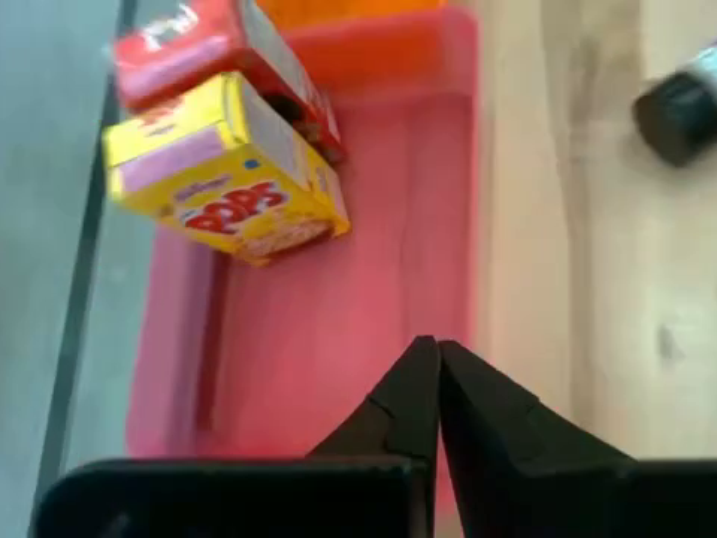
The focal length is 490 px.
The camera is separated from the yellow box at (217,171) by 8.6 inches.
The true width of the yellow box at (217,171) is 3.5 inches.
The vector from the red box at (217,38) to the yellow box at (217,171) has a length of 2.4 inches.
